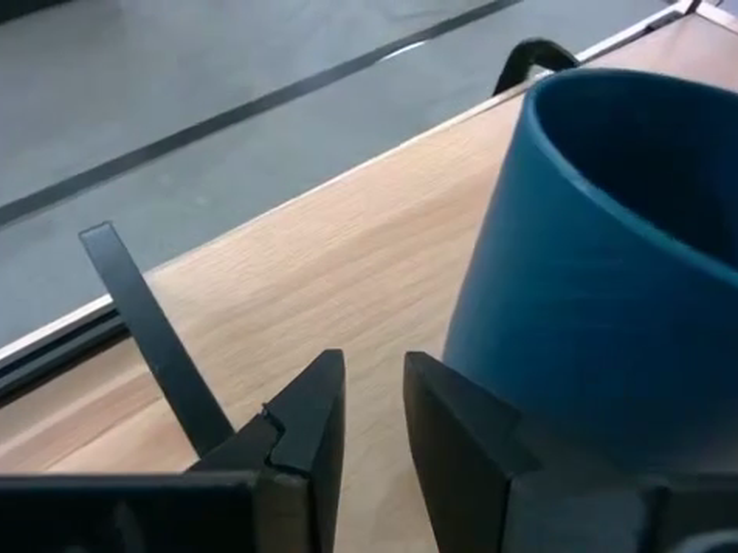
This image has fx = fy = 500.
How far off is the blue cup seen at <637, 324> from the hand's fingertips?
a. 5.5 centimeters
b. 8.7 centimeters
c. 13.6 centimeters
a.
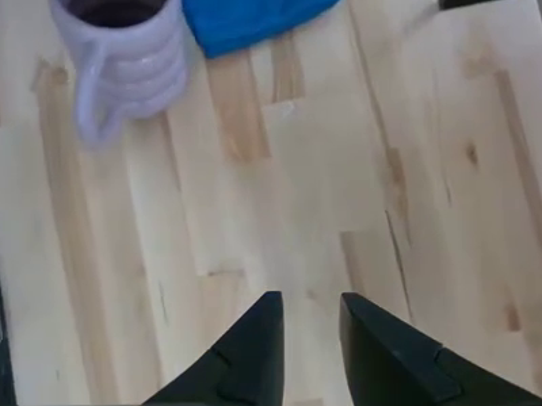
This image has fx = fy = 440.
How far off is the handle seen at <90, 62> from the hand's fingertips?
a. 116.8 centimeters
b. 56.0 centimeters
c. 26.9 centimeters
c.
